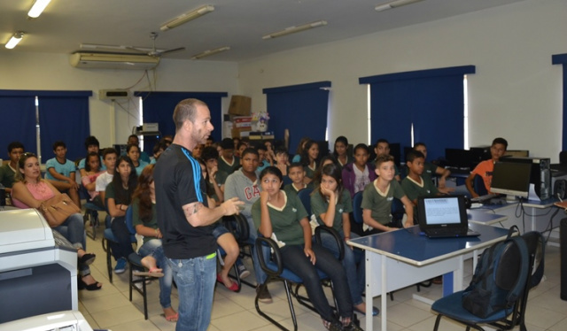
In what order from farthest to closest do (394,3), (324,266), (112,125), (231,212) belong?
(112,125), (394,3), (324,266), (231,212)

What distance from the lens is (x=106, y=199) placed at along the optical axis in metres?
4.76

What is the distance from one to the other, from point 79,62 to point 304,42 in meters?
4.33

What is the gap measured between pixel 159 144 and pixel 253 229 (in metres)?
3.08

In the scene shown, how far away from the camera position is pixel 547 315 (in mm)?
3766

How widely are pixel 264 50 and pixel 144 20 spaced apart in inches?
136

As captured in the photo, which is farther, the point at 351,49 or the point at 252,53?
the point at 252,53

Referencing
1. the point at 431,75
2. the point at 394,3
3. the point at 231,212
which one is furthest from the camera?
the point at 431,75

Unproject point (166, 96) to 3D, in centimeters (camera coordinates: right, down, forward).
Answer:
(-258, -153, 1071)

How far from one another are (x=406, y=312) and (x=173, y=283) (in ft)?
6.71

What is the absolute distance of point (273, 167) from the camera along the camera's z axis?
3.86 metres

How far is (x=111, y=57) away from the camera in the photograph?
9367 millimetres

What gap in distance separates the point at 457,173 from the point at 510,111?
1072mm

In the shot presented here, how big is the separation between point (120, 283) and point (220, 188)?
1.55m

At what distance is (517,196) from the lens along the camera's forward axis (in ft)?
15.9

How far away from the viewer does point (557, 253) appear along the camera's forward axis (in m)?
5.43

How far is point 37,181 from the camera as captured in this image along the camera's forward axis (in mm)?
4602

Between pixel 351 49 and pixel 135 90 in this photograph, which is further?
pixel 135 90

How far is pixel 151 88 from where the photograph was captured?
34.8ft

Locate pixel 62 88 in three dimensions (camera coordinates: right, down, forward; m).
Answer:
(-4.40, -1.52, 9.68)

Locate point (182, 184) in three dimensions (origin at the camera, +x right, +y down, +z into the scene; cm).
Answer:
(-46, 9, 221)

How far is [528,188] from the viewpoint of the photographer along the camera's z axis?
15.5 feet
